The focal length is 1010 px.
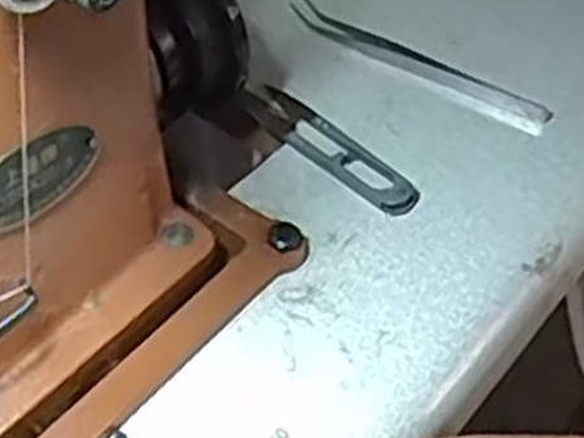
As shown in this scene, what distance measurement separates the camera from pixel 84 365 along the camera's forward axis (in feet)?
1.264

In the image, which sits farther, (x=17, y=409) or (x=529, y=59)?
(x=529, y=59)

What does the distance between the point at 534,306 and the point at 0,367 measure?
22.0 cm

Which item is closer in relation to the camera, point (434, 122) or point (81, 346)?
point (81, 346)

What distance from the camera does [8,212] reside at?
0.332 m

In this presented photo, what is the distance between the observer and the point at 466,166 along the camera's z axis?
46.8cm

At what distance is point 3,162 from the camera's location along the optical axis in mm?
320

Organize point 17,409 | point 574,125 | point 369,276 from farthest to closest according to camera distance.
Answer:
point 574,125, point 369,276, point 17,409

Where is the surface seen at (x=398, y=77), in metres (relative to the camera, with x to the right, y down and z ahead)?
(0.054, -0.071, 0.504)

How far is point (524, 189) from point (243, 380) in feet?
0.528

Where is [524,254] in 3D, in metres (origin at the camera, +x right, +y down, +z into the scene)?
(0.101, 0.016, 0.439)

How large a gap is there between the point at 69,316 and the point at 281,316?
8.4 cm

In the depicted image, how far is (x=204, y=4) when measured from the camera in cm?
41.6

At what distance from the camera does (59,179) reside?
0.349m

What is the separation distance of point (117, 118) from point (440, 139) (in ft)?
0.588

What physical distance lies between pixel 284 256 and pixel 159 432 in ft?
0.290

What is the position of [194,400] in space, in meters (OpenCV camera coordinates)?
(-0.037, 0.068, 0.388)

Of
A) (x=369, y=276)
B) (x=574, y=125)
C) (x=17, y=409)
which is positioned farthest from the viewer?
(x=574, y=125)

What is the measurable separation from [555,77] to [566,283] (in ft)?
0.357

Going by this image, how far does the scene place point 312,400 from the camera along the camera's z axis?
15.33 inches

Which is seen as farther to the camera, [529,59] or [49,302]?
[529,59]

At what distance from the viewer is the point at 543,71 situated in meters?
0.502

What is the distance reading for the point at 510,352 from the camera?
42.9cm
